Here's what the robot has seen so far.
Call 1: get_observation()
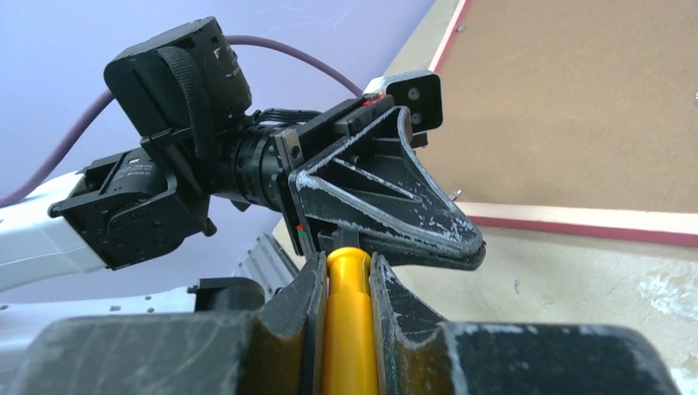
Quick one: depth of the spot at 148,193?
The spot at 148,193 lies at roughly 222 mm from the camera.
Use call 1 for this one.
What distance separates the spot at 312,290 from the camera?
The estimated depth of the spot at 312,290 from the camera is 99 mm.
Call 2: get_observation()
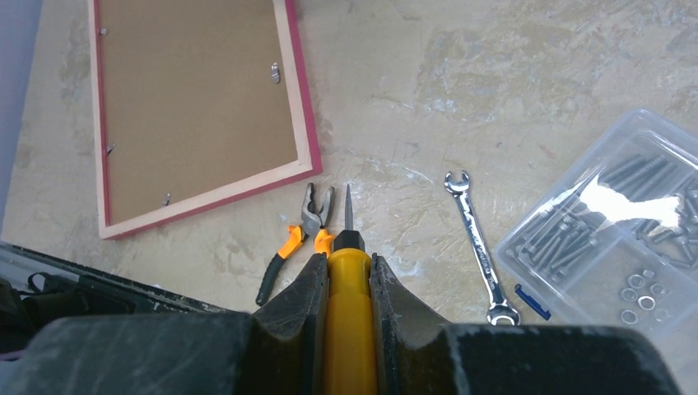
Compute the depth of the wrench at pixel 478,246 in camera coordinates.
Seen from the camera, the wrench at pixel 478,246 lies at a depth of 288 mm.
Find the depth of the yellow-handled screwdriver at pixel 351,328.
In this image, the depth of the yellow-handled screwdriver at pixel 351,328 is roughly 101 mm.
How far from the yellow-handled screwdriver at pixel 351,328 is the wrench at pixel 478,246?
Straight-line distance, the wrench at pixel 478,246 to the yellow-handled screwdriver at pixel 351,328: 213 mm.
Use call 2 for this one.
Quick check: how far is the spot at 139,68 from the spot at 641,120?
In the real scene, the spot at 139,68 and the spot at 641,120 are separated by 563 mm, point to point.
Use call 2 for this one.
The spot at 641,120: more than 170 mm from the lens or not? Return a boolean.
true
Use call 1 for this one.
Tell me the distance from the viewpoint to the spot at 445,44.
The image puts the spot at 445,44 at a depth of 530 mm.
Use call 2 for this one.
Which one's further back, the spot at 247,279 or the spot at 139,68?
Comparing the spot at 139,68 and the spot at 247,279, the more distant object is the spot at 139,68.
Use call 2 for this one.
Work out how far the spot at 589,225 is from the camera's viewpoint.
Seen from the camera, the spot at 589,225 lies at a depth of 252 mm.
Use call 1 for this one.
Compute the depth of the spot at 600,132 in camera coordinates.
The spot at 600,132 has a depth from the camera of 297 mm.
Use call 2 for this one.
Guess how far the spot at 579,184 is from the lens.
In camera coordinates, the spot at 579,184 has a depth of 261 mm.
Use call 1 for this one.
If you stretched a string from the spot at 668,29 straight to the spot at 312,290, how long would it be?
The straight-line distance between the spot at 668,29 and the spot at 312,290 is 386 mm.
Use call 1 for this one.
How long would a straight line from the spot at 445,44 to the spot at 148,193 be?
The direct distance between the spot at 445,44 and the spot at 148,193 works out to 467 mm.
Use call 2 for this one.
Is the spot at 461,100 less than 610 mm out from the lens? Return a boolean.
true
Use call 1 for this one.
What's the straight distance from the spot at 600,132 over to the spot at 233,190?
Between the spot at 600,132 and the spot at 233,190, the distance is 297 mm.
